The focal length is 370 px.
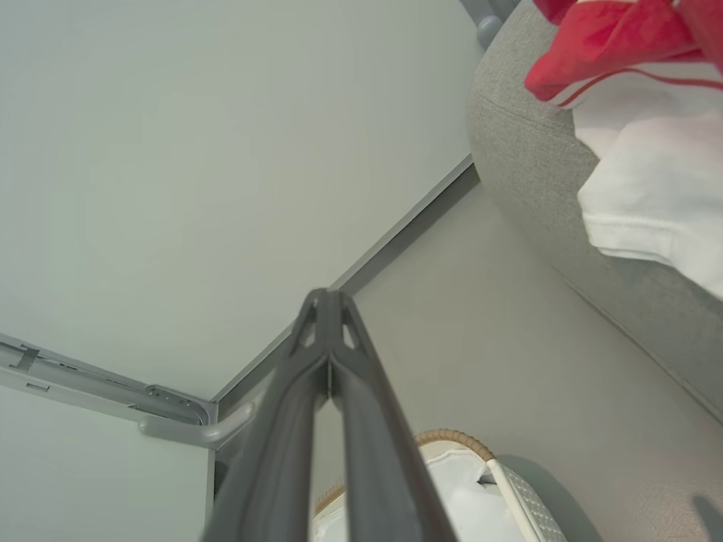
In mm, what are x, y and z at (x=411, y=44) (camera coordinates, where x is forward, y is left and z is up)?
(550, -73, 333)

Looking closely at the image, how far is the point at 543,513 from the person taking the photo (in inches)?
14.09

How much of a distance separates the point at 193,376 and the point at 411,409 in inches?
20.68

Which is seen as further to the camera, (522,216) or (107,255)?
(107,255)

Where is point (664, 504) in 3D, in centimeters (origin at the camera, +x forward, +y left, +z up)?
(37.0, -28.7, -22.2)

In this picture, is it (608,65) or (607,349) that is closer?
(608,65)

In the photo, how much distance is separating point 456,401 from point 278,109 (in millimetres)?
511

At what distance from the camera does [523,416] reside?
1.613 ft

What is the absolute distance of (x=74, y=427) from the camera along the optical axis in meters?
0.60

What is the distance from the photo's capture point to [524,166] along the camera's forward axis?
0.29 m

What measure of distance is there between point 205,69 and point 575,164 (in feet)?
1.56

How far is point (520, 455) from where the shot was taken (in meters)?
0.47

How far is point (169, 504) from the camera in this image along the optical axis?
64.0cm

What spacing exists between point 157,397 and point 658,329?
907mm

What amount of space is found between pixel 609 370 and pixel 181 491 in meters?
0.74

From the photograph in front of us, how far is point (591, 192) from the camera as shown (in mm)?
211

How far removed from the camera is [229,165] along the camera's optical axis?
0.57 m

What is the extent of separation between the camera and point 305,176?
62.2 centimetres

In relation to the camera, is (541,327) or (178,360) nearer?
(541,327)

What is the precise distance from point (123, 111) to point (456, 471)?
63.3 cm

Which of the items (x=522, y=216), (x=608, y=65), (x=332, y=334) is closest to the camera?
(x=332, y=334)

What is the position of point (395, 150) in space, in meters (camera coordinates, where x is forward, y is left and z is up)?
(0.640, -0.056, 0.204)

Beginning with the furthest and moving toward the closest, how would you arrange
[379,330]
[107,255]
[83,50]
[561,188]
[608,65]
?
[379,330]
[107,255]
[83,50]
[561,188]
[608,65]
